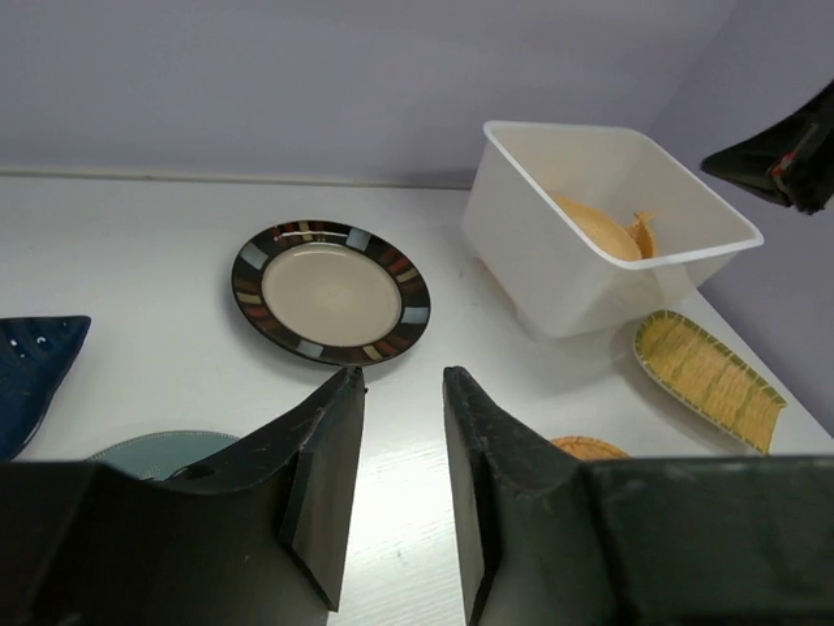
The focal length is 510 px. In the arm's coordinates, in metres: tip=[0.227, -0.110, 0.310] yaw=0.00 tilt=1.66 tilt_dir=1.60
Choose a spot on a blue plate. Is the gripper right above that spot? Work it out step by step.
Blue plate: pixel (39, 346)
Where the gripper would land: below the image
Error right in the image: about -0.231 m
Error up in the image: about 0.174 m
Image right, in the arm's axes = (cos(yaw), sin(yaw)) = (cos(0.00), sin(0.00)) = (1.000, 0.000)
Image up, in the arm's axes = (-sin(yaw), cos(yaw)) = (0.000, 1.000)
Move = error right * image right + error up * image up = -0.231 * (1.000, 0.000) + 0.174 * (0.000, 1.000) = (-0.231, 0.174) m
Goal = tip + move = (0.227, -0.110) + (-0.231, 0.174) = (-0.004, 0.064) m
Distance to move = sqrt((-0.231)^2 + 0.174^2) = 0.289 m
Lined up (within 0.02 m)? 0.289 >= 0.02, so no
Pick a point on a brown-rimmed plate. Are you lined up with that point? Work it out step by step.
Brown-rimmed plate: pixel (326, 290)
Where the gripper would land: below the image
Error right in the image: about -0.016 m
Error up in the image: about 0.334 m
Image right, in the arm's axes = (cos(yaw), sin(yaw)) = (cos(0.00), sin(0.00)) = (1.000, 0.000)
Image up, in the arm's axes = (-sin(yaw), cos(yaw)) = (0.000, 1.000)
Move = error right * image right + error up * image up = -0.016 * (1.000, 0.000) + 0.334 * (0.000, 1.000) = (-0.016, 0.334) m
Goal = tip + move = (0.227, -0.110) + (-0.016, 0.334) = (0.211, 0.224) m
Distance to move = sqrt((-0.016)^2 + 0.334^2) = 0.334 m
Lined up (within 0.02 m)? 0.334 >= 0.02, so no
